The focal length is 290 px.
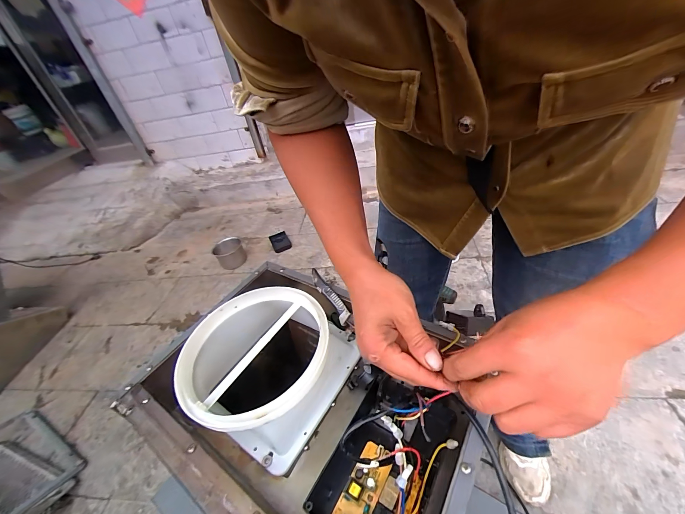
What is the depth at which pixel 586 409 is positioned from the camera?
183mm

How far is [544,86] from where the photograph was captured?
0.162 m

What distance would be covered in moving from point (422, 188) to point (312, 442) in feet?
1.265

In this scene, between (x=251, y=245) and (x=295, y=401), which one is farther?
(x=251, y=245)

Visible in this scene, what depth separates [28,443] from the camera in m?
1.222

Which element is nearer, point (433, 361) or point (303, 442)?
point (433, 361)

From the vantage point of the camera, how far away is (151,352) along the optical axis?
1.328m

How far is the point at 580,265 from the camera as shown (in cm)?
40.9

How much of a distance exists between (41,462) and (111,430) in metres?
0.284

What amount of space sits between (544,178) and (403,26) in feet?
0.910

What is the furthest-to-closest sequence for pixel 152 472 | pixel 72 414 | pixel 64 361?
pixel 64 361 → pixel 72 414 → pixel 152 472

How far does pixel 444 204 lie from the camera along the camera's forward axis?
436mm

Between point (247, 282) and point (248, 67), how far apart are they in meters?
0.329

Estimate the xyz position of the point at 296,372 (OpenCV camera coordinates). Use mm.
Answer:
(-91, 231, 581)

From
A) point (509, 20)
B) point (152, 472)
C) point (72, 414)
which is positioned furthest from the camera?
point (72, 414)

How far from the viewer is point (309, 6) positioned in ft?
0.570

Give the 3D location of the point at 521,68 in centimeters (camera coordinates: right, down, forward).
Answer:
(9.8, -10.3, 15.9)

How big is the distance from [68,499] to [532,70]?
1.533m

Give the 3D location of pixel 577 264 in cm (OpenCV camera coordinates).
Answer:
(33.0, 1.0, 40.8)

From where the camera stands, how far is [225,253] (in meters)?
1.606

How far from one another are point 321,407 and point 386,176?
368 mm

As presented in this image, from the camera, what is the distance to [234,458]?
0.377 meters

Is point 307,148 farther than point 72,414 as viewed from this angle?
No
